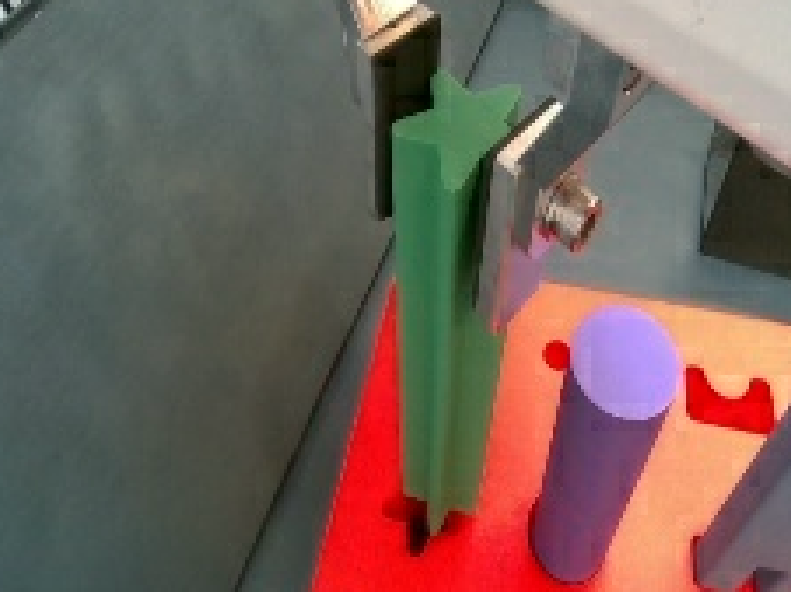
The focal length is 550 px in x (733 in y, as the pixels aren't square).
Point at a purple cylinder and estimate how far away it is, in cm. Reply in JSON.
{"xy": [621, 383], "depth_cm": 16.3}
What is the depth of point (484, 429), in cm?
20.0
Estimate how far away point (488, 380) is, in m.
0.184
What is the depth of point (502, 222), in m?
0.120
